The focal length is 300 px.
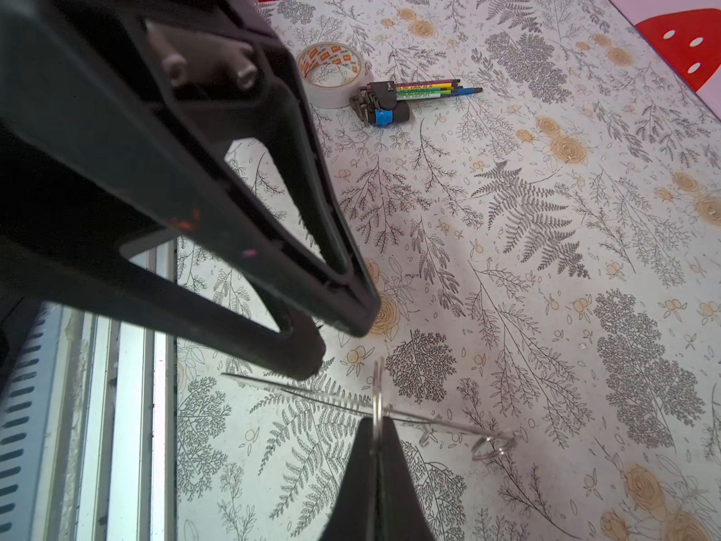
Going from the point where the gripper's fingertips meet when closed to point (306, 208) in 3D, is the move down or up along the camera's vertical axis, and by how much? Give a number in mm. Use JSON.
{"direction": "up", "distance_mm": 65}

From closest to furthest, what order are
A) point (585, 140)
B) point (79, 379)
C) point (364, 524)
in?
point (364, 524), point (79, 379), point (585, 140)

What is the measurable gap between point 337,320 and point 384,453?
34 millimetres

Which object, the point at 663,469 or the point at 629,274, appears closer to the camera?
the point at 663,469

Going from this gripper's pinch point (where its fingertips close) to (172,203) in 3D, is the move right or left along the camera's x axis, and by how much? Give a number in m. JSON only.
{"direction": "left", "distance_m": 0.039}

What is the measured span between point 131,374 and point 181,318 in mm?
253

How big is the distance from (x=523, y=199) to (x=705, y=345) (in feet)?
0.70

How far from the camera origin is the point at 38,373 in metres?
0.27

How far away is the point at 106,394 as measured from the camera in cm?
26.7

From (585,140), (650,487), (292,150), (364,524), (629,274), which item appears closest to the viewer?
(364,524)

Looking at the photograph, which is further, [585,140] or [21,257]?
[585,140]

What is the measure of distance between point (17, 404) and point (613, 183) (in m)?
0.62

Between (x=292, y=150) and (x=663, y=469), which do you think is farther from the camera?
(x=663, y=469)

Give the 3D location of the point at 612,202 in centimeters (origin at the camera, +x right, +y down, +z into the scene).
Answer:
(29.3, -7.5, 33.4)

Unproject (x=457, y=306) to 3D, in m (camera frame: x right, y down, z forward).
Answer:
(0.095, 0.032, 0.291)

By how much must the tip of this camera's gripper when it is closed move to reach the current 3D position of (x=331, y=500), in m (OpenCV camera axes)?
(-0.026, 0.115, 0.140)

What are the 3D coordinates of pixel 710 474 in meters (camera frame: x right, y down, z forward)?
(0.288, 0.156, 0.236)

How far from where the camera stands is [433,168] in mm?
354

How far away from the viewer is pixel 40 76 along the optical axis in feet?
0.15

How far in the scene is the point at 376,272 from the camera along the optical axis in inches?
12.01

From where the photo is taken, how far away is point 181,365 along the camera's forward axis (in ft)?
0.90

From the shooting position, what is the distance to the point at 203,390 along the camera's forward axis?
0.27 m

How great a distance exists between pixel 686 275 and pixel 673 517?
0.705ft

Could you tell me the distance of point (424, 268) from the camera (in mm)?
306

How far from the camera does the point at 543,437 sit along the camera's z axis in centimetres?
24.8

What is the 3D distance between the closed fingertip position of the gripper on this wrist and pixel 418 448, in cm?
18.0

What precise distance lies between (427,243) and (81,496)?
341 mm
